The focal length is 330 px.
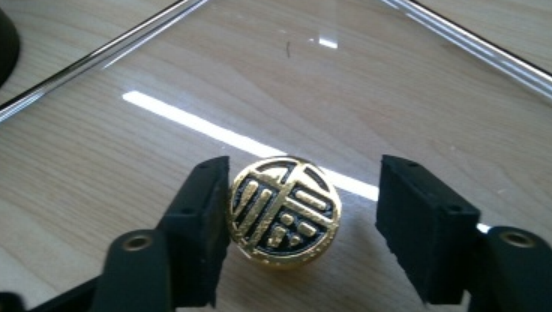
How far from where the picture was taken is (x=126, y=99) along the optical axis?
148 mm

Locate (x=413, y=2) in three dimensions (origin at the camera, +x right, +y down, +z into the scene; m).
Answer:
(0.073, -0.082, 0.173)

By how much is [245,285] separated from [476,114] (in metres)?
0.120

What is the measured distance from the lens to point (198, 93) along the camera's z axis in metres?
0.149

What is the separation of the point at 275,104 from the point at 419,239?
8.9cm

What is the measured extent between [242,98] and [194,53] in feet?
0.123

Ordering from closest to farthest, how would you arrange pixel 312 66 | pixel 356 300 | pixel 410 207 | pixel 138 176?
pixel 410 207 → pixel 356 300 → pixel 138 176 → pixel 312 66

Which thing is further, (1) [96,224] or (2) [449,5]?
(2) [449,5]

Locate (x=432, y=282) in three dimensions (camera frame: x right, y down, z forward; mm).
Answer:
(34, 28, 70)

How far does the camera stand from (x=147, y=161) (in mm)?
133

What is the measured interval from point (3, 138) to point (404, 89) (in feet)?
0.582

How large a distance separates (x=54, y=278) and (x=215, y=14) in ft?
0.460

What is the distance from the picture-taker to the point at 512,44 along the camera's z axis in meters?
0.160

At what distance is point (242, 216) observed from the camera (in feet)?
0.296

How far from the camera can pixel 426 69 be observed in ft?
0.501

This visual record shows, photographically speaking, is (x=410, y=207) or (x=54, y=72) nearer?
(x=410, y=207)

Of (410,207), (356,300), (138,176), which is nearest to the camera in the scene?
(410,207)

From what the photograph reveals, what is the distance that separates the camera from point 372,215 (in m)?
0.121

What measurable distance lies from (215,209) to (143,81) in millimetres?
101

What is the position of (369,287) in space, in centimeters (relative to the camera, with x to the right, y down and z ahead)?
(3.2, 4.4, 11.0)

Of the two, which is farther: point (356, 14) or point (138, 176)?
point (356, 14)

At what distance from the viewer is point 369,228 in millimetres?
119

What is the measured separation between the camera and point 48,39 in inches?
6.57
